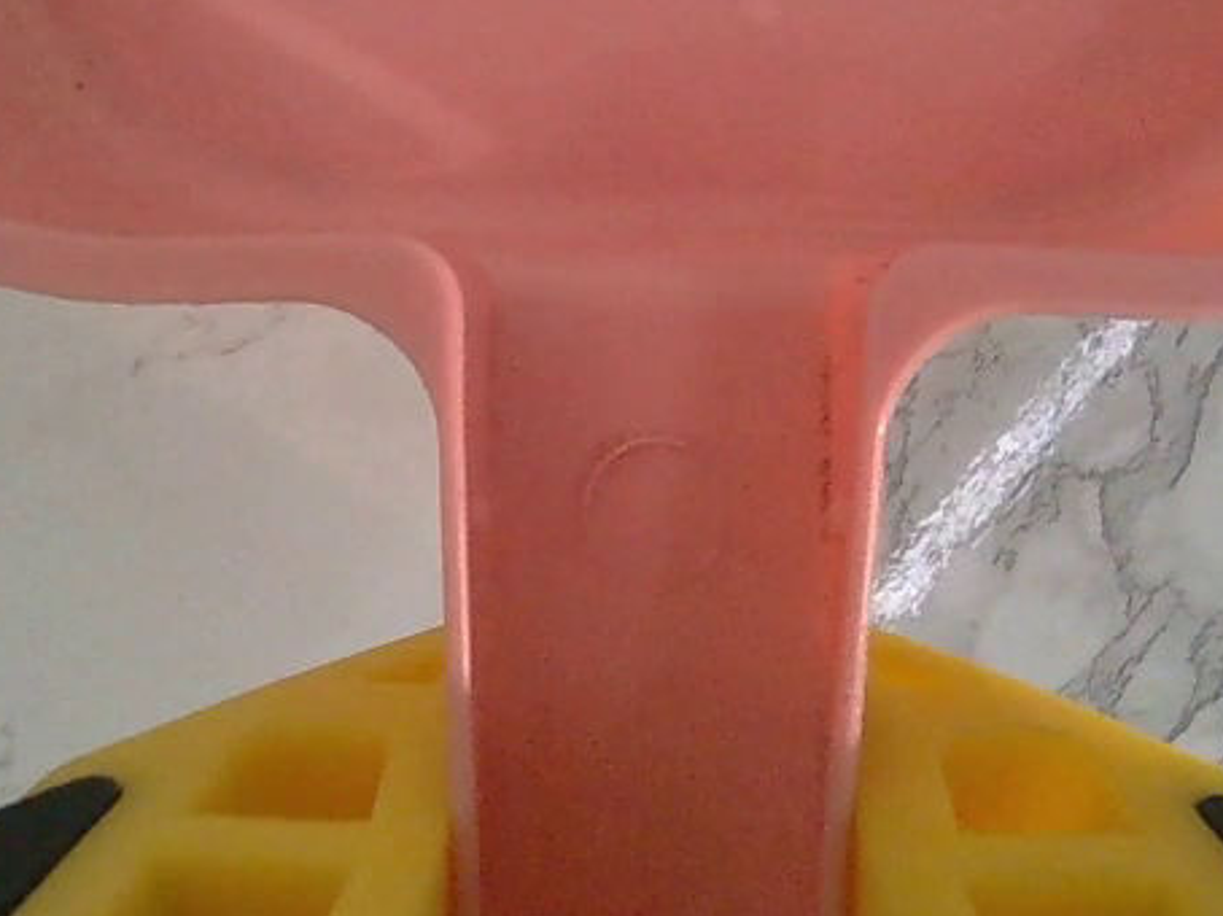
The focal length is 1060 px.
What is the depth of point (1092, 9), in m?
0.092
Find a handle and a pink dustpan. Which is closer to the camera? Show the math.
Handle: at (661, 510), depth ≈ 6.0 cm
Pink dustpan: at (666, 60), depth ≈ 9.3 cm
Depths: 6.0 < 9.3
Answer: handle
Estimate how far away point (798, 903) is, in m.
0.062
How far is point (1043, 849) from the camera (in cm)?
5.8
